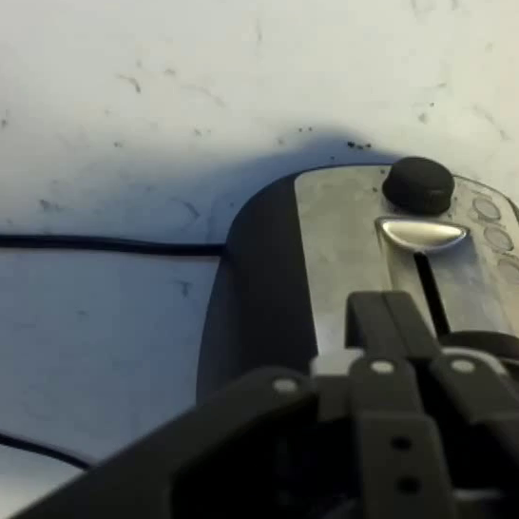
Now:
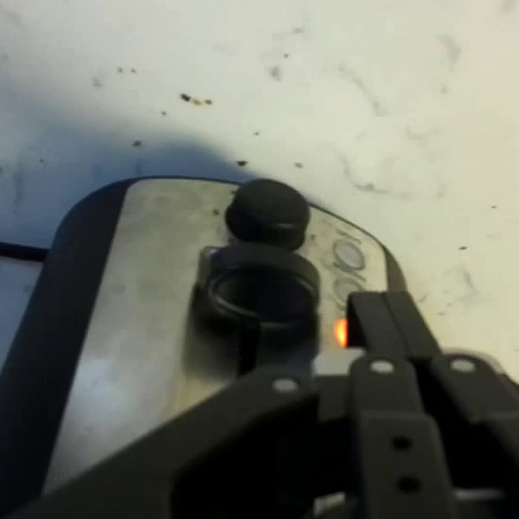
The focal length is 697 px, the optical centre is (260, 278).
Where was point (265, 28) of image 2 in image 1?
[416, 84]
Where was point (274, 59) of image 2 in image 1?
[422, 107]
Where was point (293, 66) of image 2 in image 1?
[437, 110]
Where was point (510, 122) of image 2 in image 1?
out of view
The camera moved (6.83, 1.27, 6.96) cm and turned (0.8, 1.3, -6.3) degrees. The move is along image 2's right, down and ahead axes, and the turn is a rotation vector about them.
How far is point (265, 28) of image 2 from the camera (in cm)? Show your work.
Same point in image 1: (416, 84)
Lens distortion: small
With the camera's turn undone = (416, 84) rotated by (-0.8, -1.3, 6.3) degrees = (419, 113)
Shift in x = 419 - 265 = 154 px
Pixels from centre = 419 - 260 = 159 px
Depth = (focal length * move right - pixels from centre * move ahead) / shift = (697 * 6.83 - 159 * 6.96) / 154 = (4760.51 - 1106.64) / 154 = 3653.87 / 154 = 23.7 cm
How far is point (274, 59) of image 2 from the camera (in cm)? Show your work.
Same point in image 1: (422, 107)
Lens distortion: small
With the camera's turn undone = (422, 107) rotated by (-0.8, -1.3, 6.3) degrees = (422, 136)
Shift in x = 422 - 274 = 148 px
Pixels from centre = 422 - 260 = 162 px
Depth = (focal length * move right - pixels from centre * move ahead) / shift = (697 * 6.83 - 162 * 6.96) / 148 = (4760.51 - 1127.52) / 148 = 3632.99 / 148 = 24.5 cm
